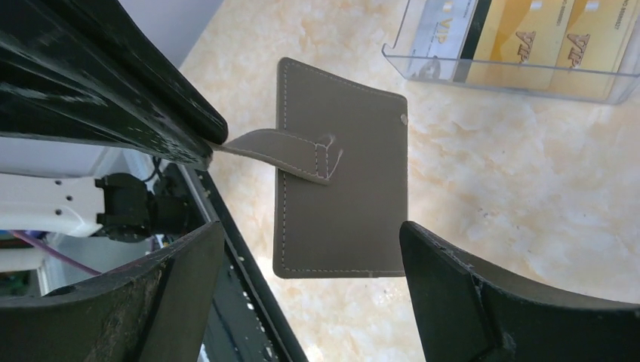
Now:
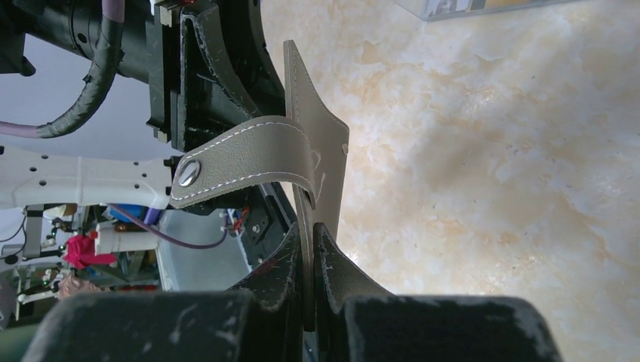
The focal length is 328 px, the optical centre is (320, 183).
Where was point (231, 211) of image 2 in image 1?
[160, 236]
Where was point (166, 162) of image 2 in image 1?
[98, 182]
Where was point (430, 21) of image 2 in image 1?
[411, 80]
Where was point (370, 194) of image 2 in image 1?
hidden
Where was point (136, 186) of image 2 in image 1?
[57, 212]
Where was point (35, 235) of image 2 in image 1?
out of view
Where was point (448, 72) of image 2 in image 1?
[426, 131]
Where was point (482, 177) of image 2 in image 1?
[454, 234]
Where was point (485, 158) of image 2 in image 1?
[457, 217]
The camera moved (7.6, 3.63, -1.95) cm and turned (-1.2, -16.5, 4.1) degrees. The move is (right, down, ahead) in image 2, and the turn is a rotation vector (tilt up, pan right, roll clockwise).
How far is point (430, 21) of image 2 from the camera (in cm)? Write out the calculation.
Same point in image 1: (411, 80)
Lens distortion: small
Corrected for the turn = (411, 80) rotated by (1.2, 16.5, -4.1) degrees = (517, 47)
Parallax in x = 517 - 430 = 87 px
Pixels from centre = 517 - 320 = 197 px
Depth = (focal length * move right - pixels from centre * move ahead) / parallax = (328 * 7.6 - 197 * (-1.95)) / 87 = (2492.8 - (-384.15)) / 87 = 2876.95 / 87 = 33.1 cm
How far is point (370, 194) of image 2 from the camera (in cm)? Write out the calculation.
Same point in image 1: hidden, so can't triangulate
Depth by eye ≈ 38.8 cm
